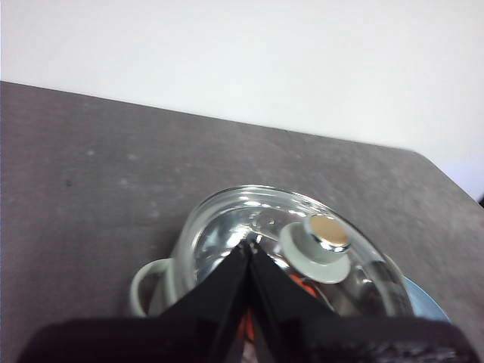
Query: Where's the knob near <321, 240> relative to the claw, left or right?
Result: That's right.
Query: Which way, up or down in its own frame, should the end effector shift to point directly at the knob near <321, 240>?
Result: Shift down.
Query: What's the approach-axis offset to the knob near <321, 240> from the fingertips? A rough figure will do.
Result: 14cm in the pointing direction.
